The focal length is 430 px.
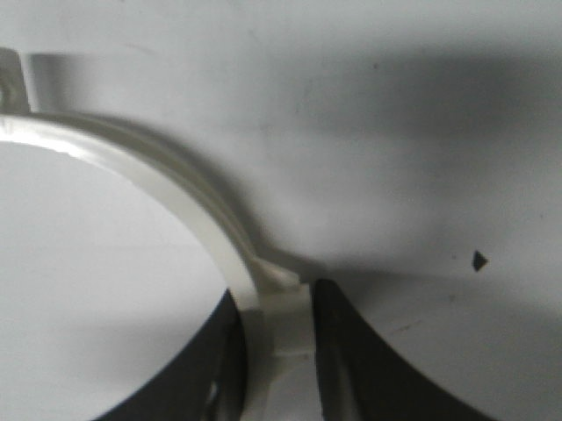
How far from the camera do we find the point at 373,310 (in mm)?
129

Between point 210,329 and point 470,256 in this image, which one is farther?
point 470,256

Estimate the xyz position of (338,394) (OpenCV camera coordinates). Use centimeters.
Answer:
(0.9, 3.0, 6.7)

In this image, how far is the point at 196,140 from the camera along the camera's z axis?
121 mm

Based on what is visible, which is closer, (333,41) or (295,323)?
(295,323)

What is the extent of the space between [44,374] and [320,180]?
105 millimetres

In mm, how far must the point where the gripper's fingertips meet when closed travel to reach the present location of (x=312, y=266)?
18

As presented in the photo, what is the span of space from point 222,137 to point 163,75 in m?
0.022

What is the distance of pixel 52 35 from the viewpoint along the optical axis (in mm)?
116

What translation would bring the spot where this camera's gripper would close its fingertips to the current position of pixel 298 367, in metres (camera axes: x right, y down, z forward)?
(0.003, 0.019, 0.015)

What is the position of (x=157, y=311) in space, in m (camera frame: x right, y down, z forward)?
(-0.036, 0.034, 0.131)

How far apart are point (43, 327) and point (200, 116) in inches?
3.19

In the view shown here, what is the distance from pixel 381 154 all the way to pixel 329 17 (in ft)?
0.128

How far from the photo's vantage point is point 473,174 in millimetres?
121

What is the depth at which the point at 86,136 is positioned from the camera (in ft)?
0.312

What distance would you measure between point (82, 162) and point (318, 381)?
9.0 centimetres

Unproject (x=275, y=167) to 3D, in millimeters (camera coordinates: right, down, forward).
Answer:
(-1, -9, 122)

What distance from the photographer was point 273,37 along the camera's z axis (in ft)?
0.378

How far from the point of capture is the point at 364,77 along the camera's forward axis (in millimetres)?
117

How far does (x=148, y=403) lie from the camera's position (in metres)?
0.066

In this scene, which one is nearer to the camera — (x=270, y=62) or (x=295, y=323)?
(x=295, y=323)

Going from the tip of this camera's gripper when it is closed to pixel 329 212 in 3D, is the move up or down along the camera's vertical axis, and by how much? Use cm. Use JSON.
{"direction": "up", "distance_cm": 2.8}

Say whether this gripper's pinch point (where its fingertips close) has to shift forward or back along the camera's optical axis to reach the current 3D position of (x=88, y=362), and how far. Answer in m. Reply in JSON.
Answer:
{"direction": "forward", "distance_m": 0.019}

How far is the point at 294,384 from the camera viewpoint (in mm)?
133

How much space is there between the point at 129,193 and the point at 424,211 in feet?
0.277
